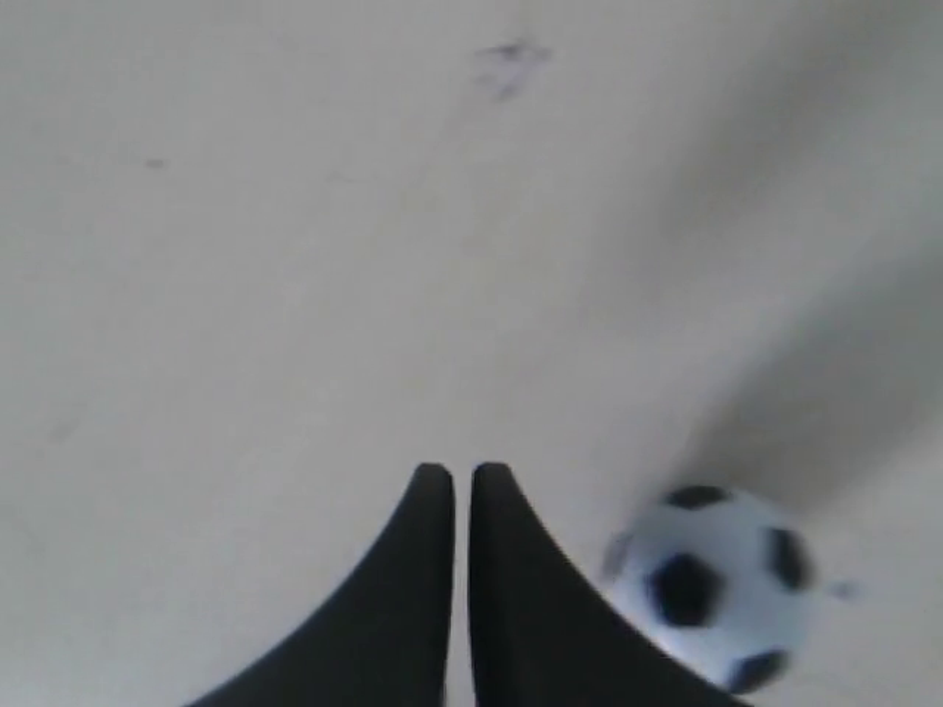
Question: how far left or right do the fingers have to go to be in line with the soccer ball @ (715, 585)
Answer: 3.9 cm to the right or so.

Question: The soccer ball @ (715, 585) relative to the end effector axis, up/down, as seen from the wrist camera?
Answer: 0.6 cm down relative to the gripper axis.

